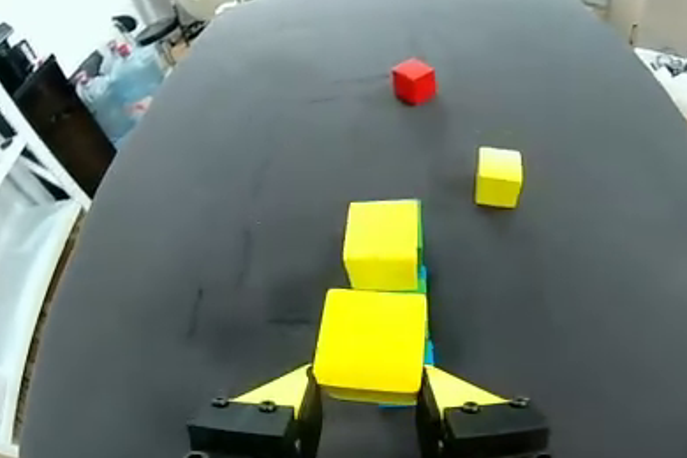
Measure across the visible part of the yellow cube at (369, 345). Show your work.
Actual size: about 3.2 cm
Opposite edges: (317, 340), (424, 351)
Size in the image = sqrt((424 - 317)^2 + (351 - 340)^2) = 108 px
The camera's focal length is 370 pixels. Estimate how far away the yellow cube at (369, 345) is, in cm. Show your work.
Depth = focal length * actual size / size in the image = 370 * 3.2 / 108 = 11.0 cm
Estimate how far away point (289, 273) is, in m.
0.253
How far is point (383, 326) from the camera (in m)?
0.110
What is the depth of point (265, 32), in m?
0.499
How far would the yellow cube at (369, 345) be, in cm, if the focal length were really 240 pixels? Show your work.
Depth = focal length * actual size / size in the image = 240 * 3.2 / 108 = 7.1 cm
